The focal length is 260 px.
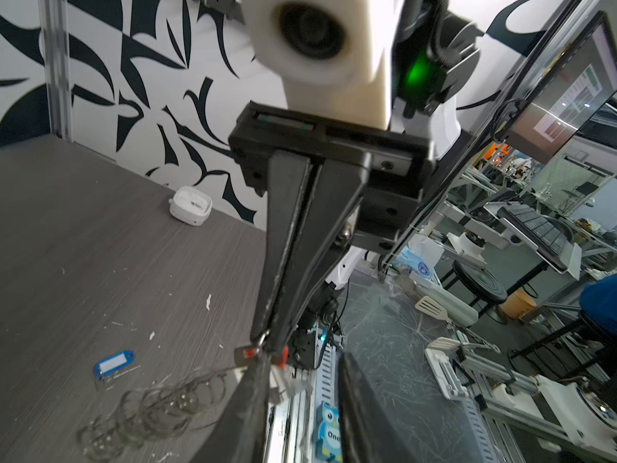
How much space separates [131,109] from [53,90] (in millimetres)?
190

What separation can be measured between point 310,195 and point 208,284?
1.642 ft

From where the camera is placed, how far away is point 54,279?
425 millimetres

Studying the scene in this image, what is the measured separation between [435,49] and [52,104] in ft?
3.041

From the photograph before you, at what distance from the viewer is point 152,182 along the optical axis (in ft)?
2.314

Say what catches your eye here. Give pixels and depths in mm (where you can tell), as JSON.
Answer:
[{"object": "grey wood-grain table", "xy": [42, 240], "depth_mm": 460}, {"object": "silvery ring-chain keyring", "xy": [162, 400]}, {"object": "red oblong plastic key", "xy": [246, 354]}, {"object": "blue tag", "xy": [114, 363], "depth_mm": 380}]

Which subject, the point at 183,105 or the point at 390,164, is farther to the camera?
the point at 183,105

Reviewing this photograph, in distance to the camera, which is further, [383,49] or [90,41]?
[90,41]

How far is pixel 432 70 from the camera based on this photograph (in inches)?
7.75

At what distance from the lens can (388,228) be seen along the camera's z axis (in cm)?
15.6

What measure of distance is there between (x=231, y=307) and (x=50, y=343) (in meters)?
0.270

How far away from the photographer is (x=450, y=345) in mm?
703

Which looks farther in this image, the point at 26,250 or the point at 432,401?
the point at 432,401

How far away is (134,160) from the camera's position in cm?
75.1

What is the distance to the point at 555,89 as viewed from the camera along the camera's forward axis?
47.7 centimetres

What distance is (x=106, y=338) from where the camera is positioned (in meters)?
0.400

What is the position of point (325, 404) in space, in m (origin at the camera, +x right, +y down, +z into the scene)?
(0.029, 0.277, 0.457)

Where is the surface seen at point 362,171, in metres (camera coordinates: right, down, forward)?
(0.024, -0.025, 0.115)
